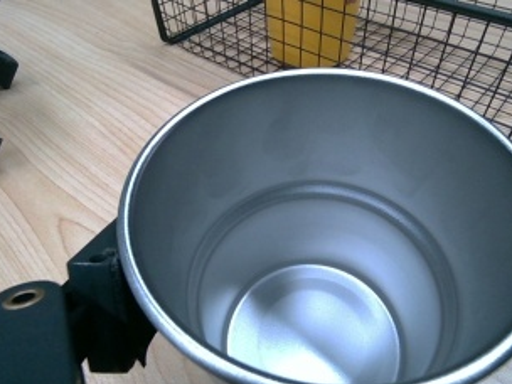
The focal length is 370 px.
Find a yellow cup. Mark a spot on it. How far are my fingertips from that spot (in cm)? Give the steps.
Where the fingertips would meet: pixel (314, 223), depth ≈ 11.2 cm
Yellow cup: pixel (307, 17), depth ≈ 23.1 cm
Forward = object depth − fingertip depth = 23.1 − 11.2 = 11.9 cm
Right of the fingertips ≈ 0.5 cm
Down from the fingertips ≈ -12.3 cm
Straight-line distance = √(forward² + right² + down²) = √(11.9² + 0.5² + (-12.3)²) = 17.1 cm
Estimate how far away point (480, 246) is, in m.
0.079
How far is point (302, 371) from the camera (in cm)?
9.9
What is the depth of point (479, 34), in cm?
29.8
